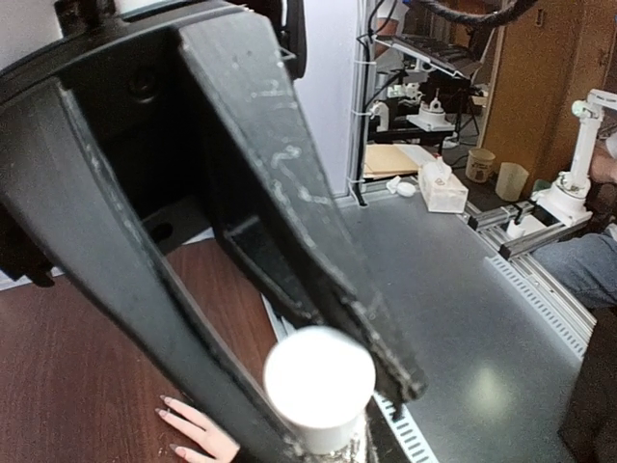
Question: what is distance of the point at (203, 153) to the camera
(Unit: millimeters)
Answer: 69 mm

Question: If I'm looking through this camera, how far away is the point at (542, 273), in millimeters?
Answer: 591 mm

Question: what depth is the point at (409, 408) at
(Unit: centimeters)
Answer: 39.0 cm

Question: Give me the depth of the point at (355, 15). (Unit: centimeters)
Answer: 53.6 cm

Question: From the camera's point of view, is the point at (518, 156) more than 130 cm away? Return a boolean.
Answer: true

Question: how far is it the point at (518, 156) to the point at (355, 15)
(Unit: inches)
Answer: 92.2 in

